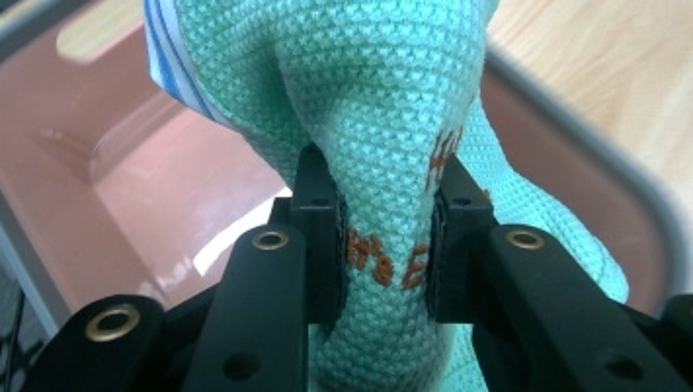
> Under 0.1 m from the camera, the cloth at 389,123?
yes
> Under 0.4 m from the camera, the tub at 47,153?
yes
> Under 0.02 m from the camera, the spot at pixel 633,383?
no
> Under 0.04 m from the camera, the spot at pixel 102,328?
no
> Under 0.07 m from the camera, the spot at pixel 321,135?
no
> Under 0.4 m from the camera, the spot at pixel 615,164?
yes
